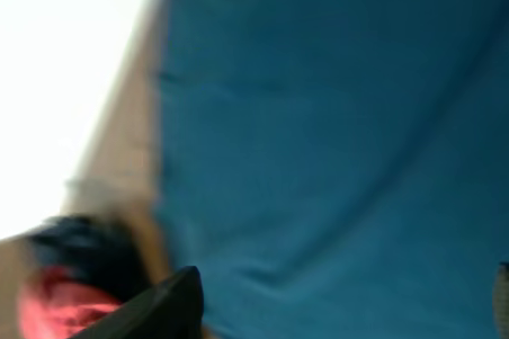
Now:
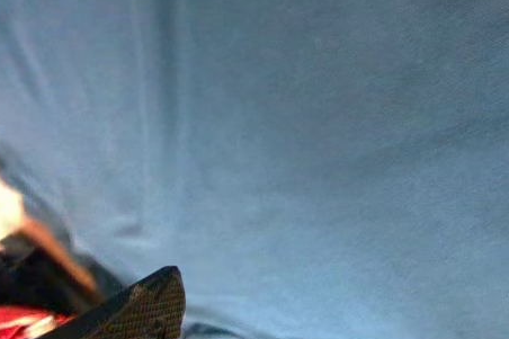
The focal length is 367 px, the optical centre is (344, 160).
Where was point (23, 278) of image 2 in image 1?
[115, 266]
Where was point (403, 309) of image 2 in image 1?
out of view
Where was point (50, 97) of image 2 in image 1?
[256, 149]
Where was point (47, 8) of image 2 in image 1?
[311, 97]
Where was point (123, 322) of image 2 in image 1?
on the gripper
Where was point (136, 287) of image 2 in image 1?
on the gripper
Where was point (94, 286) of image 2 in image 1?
hidden
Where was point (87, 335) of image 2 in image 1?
on the gripper
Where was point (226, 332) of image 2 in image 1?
out of view
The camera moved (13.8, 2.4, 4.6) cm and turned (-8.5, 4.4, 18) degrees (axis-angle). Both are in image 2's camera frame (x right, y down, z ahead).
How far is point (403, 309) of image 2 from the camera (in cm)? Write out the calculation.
Same point in image 1: out of view, so can't triangulate
Depth ≈ 26.3 cm
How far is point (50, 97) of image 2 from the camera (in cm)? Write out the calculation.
Same point in image 1: (256, 149)
Lens distortion: small
Without the rotation = (256, 149) rotated by (8.5, -4.4, -18) degrees = (217, 127)
Parallax in x = 217 - 50 = 167 px
Pixels from centre = 217 - 344 = -127 px
Depth = (focal length * move right - pixels from centre * move ahead) / parallax = (367 * 13.8 - (-127) * 4.6) / 167 = (5064.6 - (-584.2)) / 167 = 5648.8 / 167 = 33.8 cm
